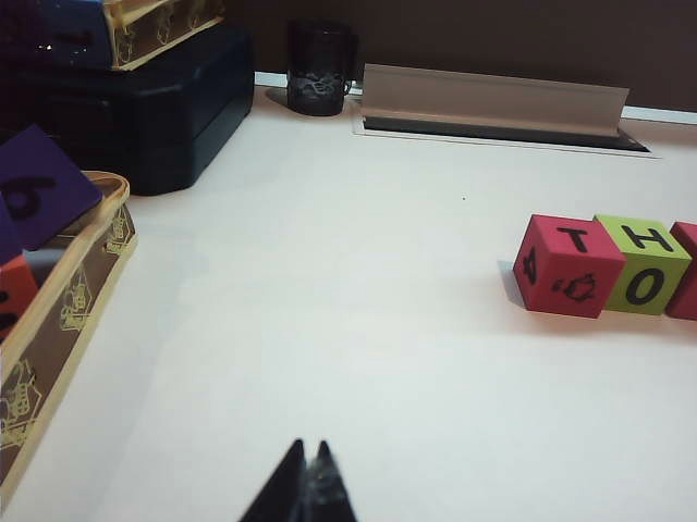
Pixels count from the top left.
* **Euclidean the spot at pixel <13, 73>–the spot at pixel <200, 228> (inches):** 7.1
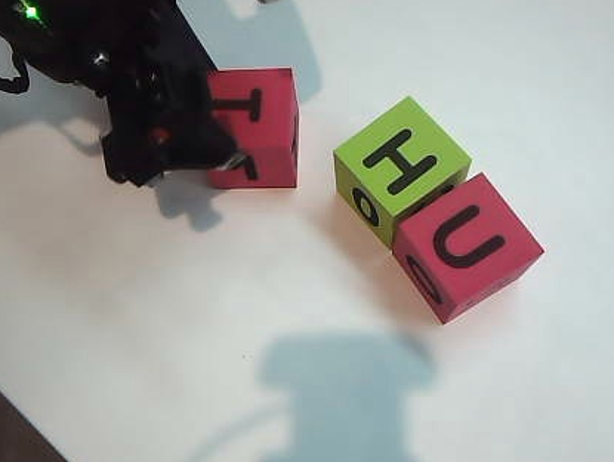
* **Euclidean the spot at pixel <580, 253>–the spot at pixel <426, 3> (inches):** 7.4
